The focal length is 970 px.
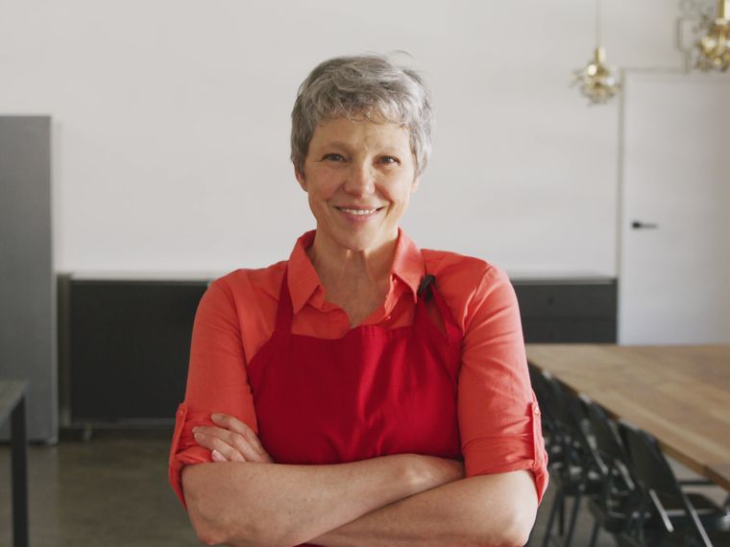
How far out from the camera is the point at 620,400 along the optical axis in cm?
385

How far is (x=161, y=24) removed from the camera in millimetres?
6931

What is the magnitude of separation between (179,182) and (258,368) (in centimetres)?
552

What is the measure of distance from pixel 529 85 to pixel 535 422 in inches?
231

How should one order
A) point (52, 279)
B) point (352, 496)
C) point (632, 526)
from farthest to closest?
point (52, 279)
point (632, 526)
point (352, 496)

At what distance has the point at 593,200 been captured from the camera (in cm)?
729

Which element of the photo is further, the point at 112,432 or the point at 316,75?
the point at 112,432

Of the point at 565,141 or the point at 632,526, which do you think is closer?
the point at 632,526

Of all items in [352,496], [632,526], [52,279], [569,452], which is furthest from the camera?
[52,279]

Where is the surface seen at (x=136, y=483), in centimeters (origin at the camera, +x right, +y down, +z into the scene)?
(-132, 121, 558)

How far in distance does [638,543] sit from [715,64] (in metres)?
2.35

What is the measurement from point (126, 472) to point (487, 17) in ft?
13.4

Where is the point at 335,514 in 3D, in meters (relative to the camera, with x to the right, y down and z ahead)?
(-0.05, 0.39, 1.57)

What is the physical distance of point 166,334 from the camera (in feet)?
21.5

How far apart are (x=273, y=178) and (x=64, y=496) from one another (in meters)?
2.78

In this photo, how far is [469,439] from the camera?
1613 mm

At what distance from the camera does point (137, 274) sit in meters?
6.79

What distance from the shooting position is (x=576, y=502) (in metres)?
4.17

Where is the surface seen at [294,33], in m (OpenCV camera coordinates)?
(-0.51, -1.74, 7.03)

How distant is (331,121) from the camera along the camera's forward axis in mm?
1620

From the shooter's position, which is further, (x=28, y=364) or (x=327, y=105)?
(x=28, y=364)

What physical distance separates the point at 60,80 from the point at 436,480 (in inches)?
236

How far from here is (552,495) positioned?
5365mm
